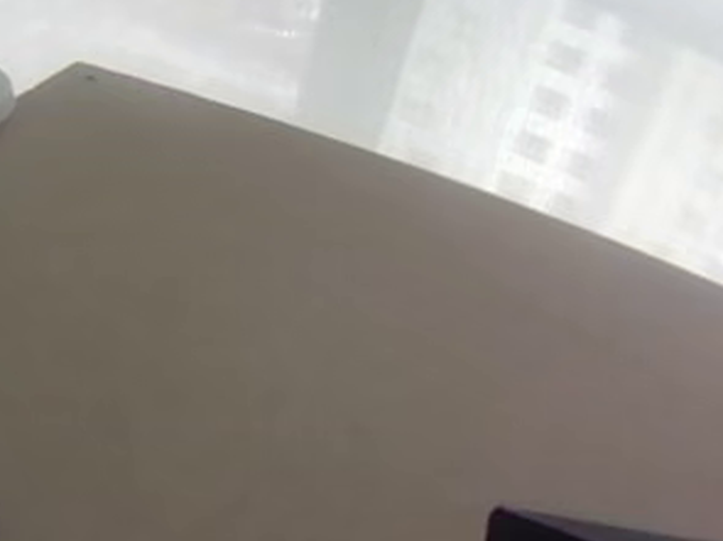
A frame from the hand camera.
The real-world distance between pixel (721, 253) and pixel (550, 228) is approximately 32.3 cm.
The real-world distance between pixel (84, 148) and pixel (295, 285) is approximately 16.0 cm.
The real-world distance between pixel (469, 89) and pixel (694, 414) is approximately 42.0 cm.
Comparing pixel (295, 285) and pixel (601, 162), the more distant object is pixel (601, 162).
